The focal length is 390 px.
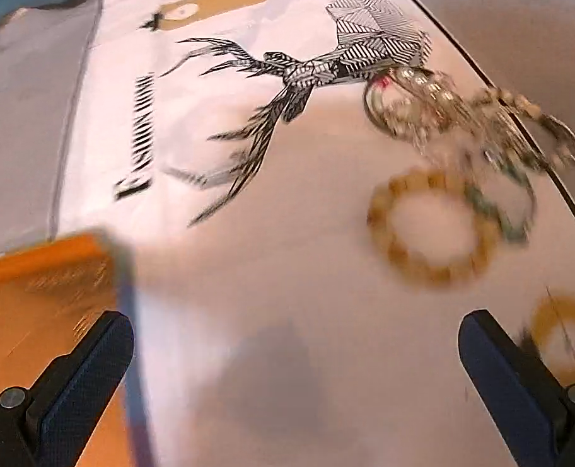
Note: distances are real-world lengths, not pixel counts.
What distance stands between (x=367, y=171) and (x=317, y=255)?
0.191ft

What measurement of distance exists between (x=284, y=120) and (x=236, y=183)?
0.054 metres

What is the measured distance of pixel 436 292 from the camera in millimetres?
180

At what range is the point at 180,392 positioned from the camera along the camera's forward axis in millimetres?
176

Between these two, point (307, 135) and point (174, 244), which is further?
point (307, 135)

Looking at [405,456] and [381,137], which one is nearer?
[405,456]

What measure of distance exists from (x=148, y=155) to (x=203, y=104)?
0.054 meters

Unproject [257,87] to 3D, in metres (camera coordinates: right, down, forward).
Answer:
(-0.022, -0.104, 0.262)

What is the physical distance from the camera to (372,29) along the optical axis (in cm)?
27.6

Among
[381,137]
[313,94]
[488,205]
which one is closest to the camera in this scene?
[488,205]

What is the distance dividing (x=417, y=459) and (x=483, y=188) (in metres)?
0.147

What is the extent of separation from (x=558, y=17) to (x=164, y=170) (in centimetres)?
37.6

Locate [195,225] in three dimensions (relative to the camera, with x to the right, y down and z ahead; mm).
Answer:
(-52, -4, 218)

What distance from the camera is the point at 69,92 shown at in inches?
11.99

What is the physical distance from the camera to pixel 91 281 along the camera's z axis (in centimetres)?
21.2

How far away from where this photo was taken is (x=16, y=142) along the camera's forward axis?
0.946 ft

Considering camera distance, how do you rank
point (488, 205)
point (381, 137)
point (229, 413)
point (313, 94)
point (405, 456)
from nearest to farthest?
point (405, 456) < point (229, 413) < point (488, 205) < point (381, 137) < point (313, 94)

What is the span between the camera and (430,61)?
250mm

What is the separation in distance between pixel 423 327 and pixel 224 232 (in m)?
0.116

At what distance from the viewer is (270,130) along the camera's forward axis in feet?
0.792

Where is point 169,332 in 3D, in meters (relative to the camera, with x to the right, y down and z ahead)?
(-0.061, 0.052, 0.191)

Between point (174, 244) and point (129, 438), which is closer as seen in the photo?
point (129, 438)

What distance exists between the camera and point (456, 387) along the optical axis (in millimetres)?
158
